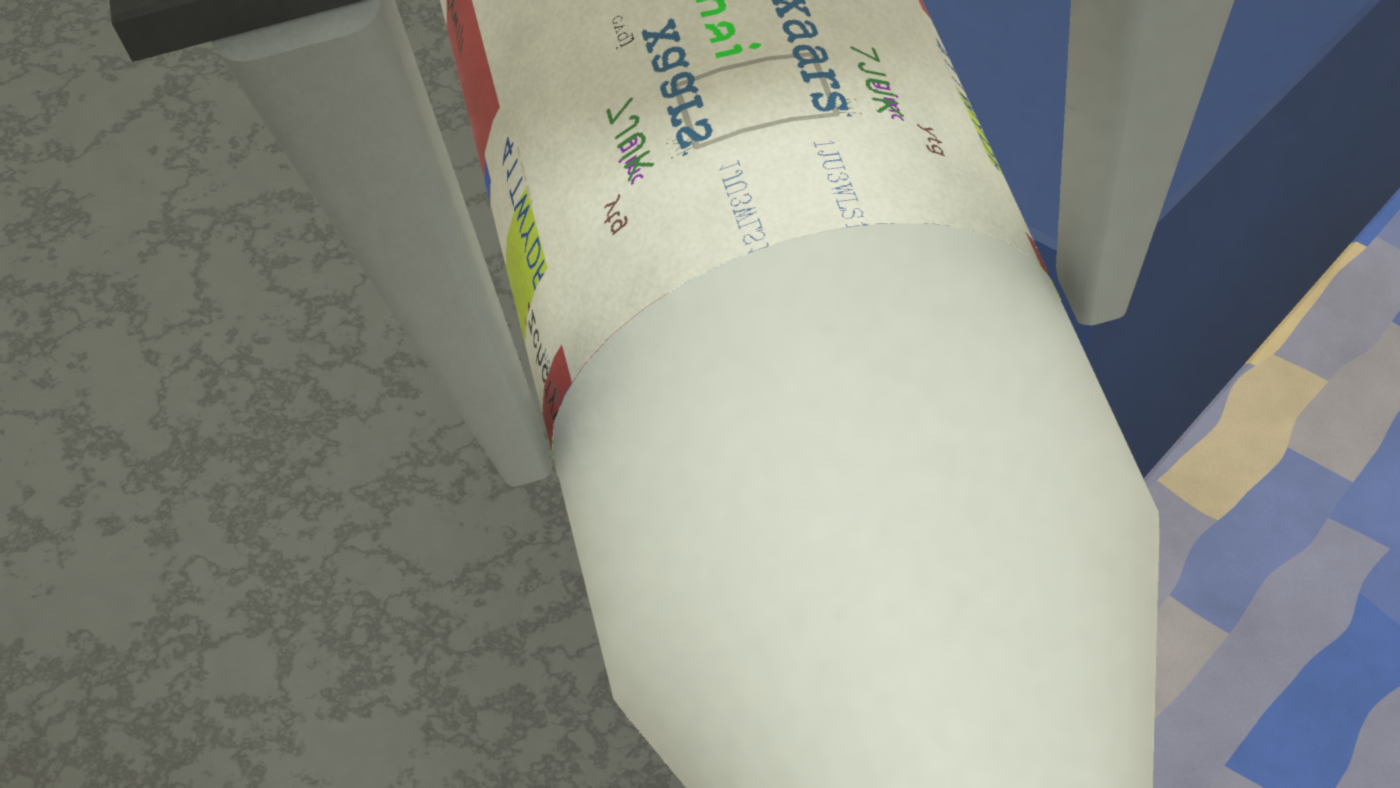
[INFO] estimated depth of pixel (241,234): 2036 mm.
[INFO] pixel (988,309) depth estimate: 228 mm.
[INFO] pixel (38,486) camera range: 1783 mm.
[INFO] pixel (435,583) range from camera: 1711 mm.
